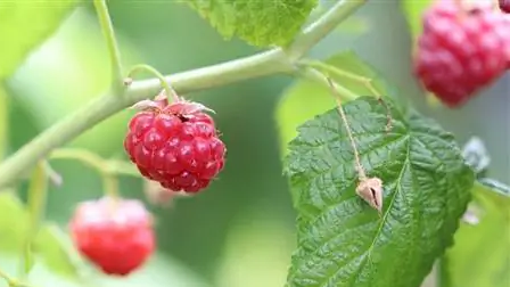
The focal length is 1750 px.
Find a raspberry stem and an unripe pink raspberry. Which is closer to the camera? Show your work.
Raspberry stem: pixel (24, 285), depth ≈ 30.2 cm
Unripe pink raspberry: pixel (114, 234), depth ≈ 38.0 cm
Depths: 30.2 < 38.0
Closer: raspberry stem
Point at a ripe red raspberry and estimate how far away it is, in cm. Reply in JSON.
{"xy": [175, 144], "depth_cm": 28.9}
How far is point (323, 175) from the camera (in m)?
0.296
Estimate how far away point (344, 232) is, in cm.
29.6
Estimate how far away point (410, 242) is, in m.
0.302
